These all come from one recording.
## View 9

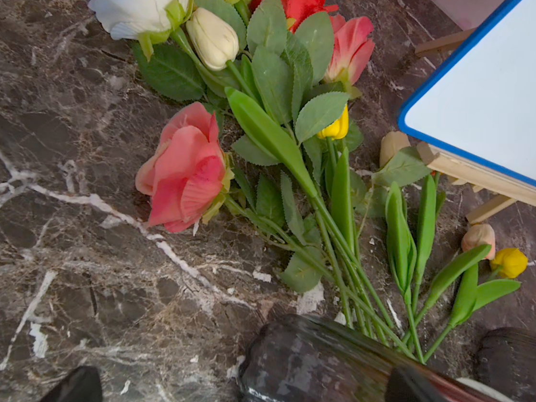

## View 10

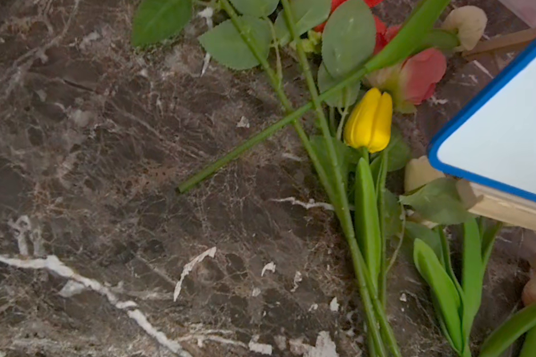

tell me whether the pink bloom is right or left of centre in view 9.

left

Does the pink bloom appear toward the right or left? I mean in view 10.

right

